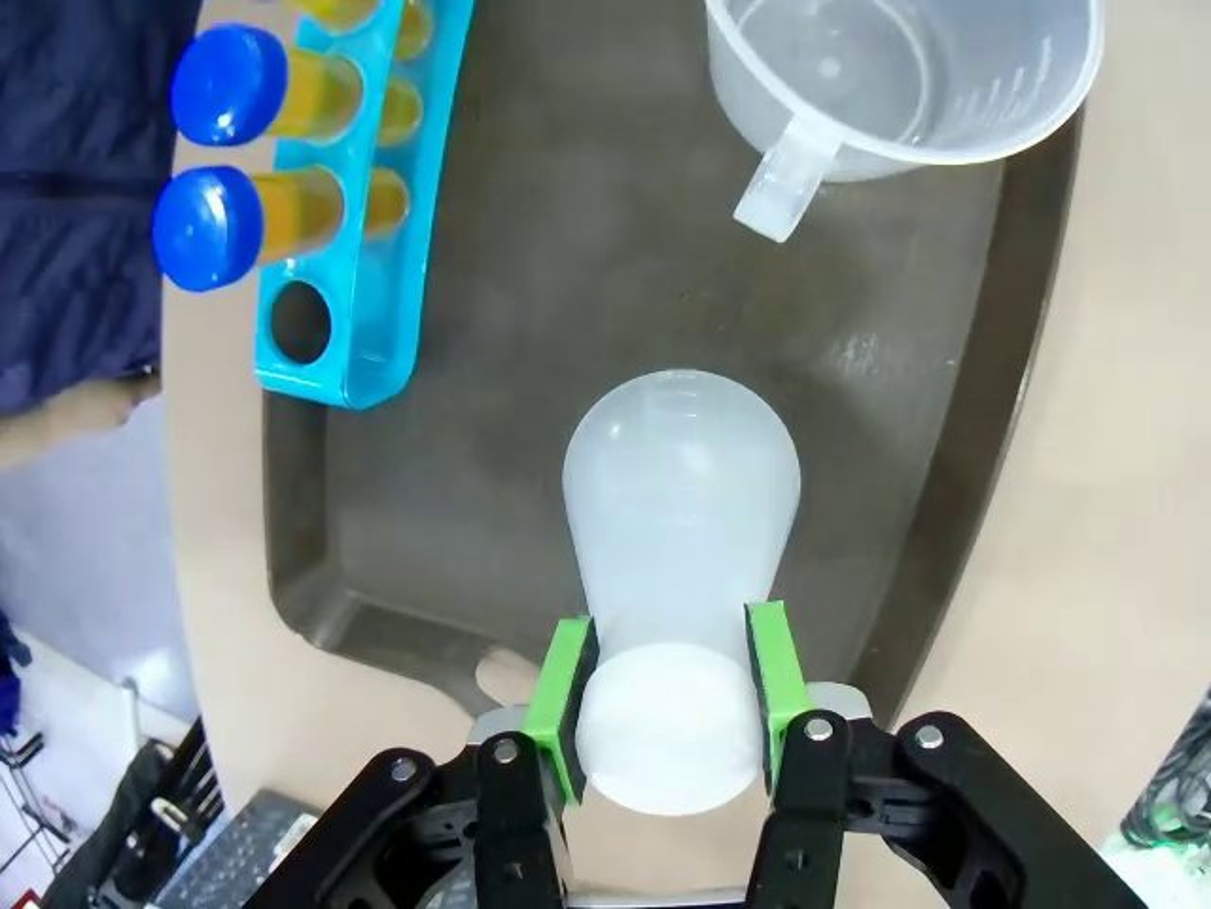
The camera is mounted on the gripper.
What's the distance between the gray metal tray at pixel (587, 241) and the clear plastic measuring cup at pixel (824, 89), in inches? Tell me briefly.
approx 4.1 inches

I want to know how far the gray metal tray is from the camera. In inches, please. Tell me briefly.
9.7 inches.

